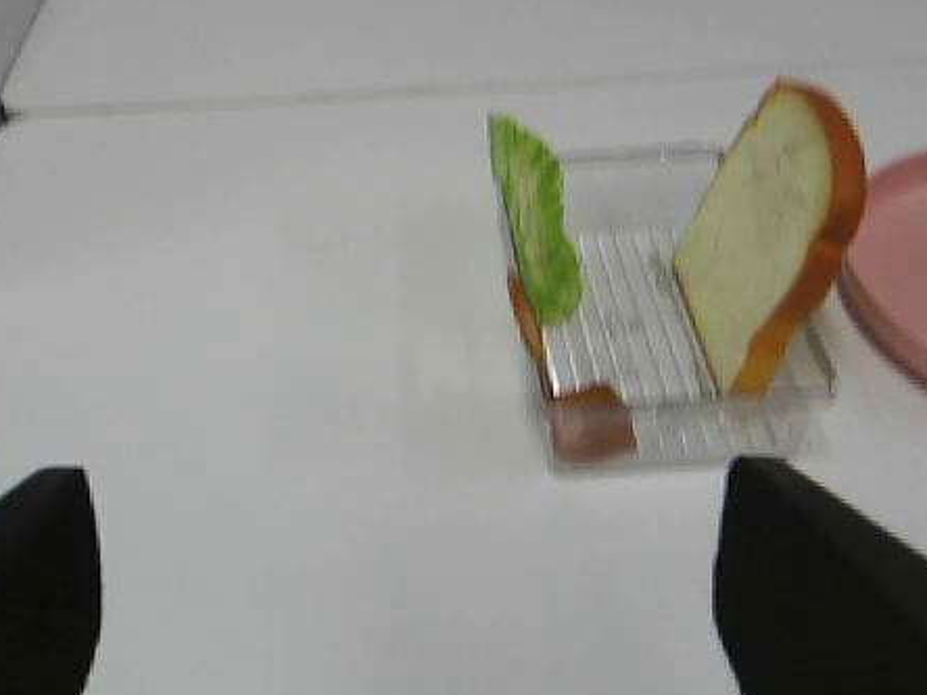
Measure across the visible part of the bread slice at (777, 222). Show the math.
Actual span ≈ 14.0 cm
Edge pixels: (706, 355), (840, 107)
Apparent span = √((840 - 706)² + (355 - 107)²) = 282 px
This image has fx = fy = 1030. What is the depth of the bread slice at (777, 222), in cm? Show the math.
Distance from the camera = focal length · actual span / apparent span = 1030 · 14.0 / 282 = 51.1 cm
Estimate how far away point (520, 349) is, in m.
0.549
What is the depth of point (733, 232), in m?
0.521
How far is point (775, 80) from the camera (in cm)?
74.1
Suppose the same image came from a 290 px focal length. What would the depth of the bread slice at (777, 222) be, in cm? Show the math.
Distance from the camera = focal length · actual span / apparent span = 290 · 14.0 / 282 = 14.4 cm
